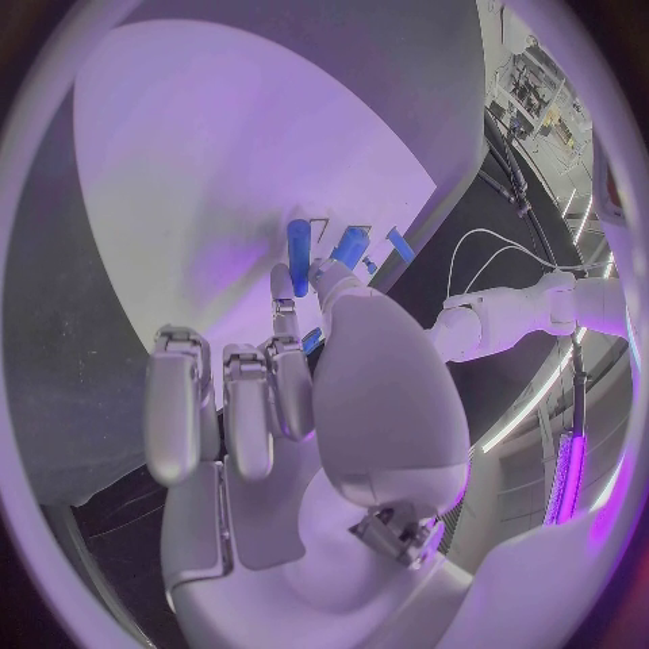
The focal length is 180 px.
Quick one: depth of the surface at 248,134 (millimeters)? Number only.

61

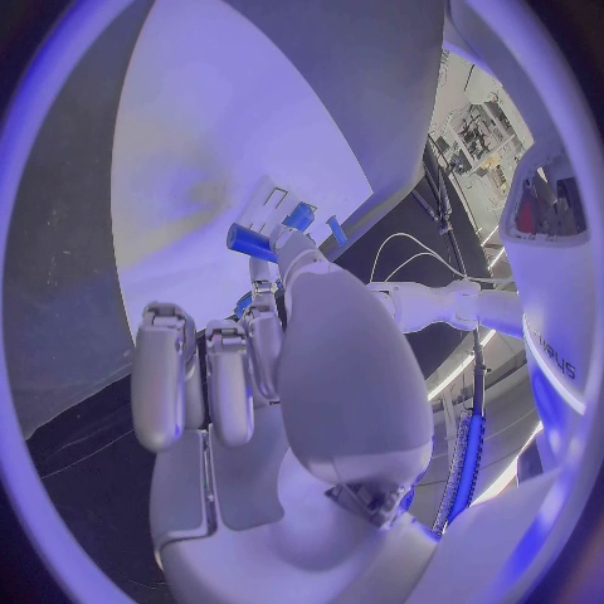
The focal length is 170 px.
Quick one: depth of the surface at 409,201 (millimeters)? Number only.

581

